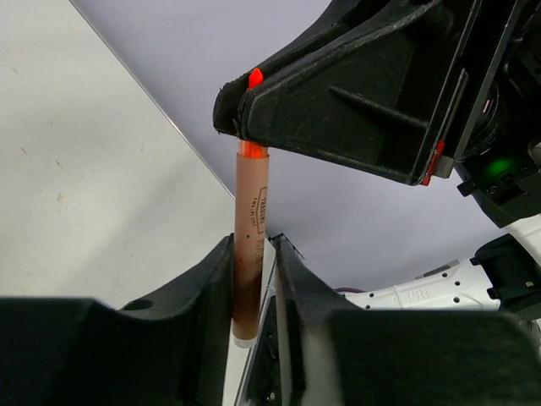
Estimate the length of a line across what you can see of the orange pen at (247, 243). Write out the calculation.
Physical size ≈ 1.1 cm
Edges: (234, 243), (263, 244)
Size in pixels = √((263 - 234)² + (244 - 243)²) = 29 px
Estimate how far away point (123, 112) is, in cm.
53.5
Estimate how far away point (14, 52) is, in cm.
42.0
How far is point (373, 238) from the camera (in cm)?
75.4
